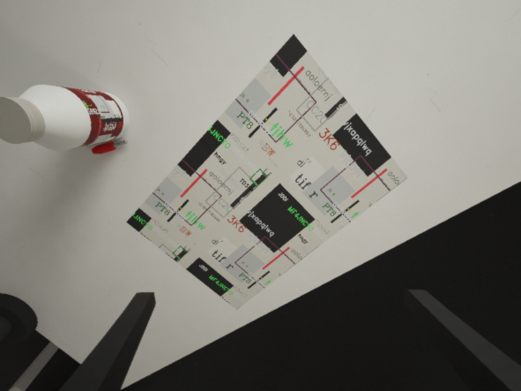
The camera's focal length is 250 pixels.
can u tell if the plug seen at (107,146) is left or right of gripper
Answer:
Going by the photo, left.
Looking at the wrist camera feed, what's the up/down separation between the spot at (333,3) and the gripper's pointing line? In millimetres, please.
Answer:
Move 153 millimeters up.
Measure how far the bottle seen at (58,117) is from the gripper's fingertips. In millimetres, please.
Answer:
Around 211 millimeters to the bottle seen at (58,117).
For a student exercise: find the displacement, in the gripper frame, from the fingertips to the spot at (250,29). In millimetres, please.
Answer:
5 millimeters left, 132 millimeters up and 239 millimeters forward to reach the spot at (250,29).
